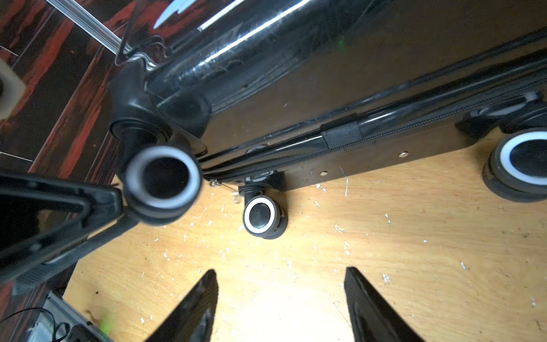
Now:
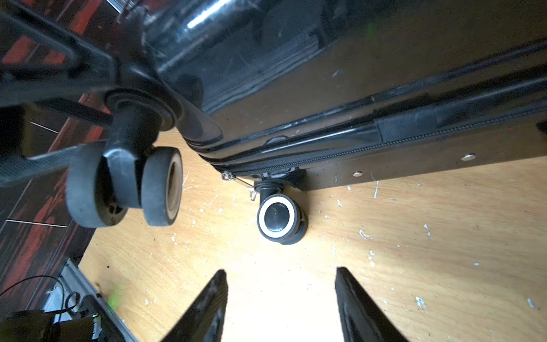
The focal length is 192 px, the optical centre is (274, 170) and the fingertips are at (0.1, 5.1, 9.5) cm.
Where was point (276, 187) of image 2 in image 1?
[258, 190]
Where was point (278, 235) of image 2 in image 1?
[261, 231]
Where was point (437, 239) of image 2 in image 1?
[395, 224]
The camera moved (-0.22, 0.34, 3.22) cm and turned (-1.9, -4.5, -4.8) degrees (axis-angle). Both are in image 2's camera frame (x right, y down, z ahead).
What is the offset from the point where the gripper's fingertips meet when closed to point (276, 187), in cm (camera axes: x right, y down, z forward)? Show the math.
Match in image 1: (258, 190)
Lens distortion: small
Corrected for the turn = (258, 190) rotated by (1.9, 4.5, 4.8) degrees = (272, 183)
Disparity in x = 272 - 276 = -4 px, too small to triangulate
Depth by eye ≈ 25.0 cm
Right of the camera = (x - centre x) · depth / focal length = (276 - 274) · 25.0 / 192 = 0.3 cm
Down from the camera = (y - centre y) · depth / focal length = (187 - 170) · 25.0 / 192 = 2.2 cm
Offset = (right, down, depth) - fingertips = (0.3, 2.2, 25.0) - (0.1, 5.1, 9.5) = (0.2, -2.9, 15.5) cm
Between the fingers? no
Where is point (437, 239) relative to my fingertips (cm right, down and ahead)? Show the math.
Match in image 1: (395, 224)
Lens distortion: small
Corrected for the turn = (395, 224) rotated by (1.9, 4.5, 4.8) degrees = (411, 231)
Disparity in x = 411 - 437 = -26 px
Pixels from centre = 411 - 274 = 137 px
Depth = (focal length · move right - pixels from centre · move ahead) / disparity = (192 · (-0.22) - 137 · 3.22) / (-26) = (-42.24 - 441.14) / (-26) = -483.38 / (-26) = 18.6 cm
Right of the camera ≈ 15.8 cm
Down from the camera ≈ 6.3 cm
Offset = (right, down, depth) - fingertips = (15.8, 6.3, 18.6) - (0.1, 5.1, 9.5) = (15.7, 1.2, 9.1) cm
Between the fingers? no
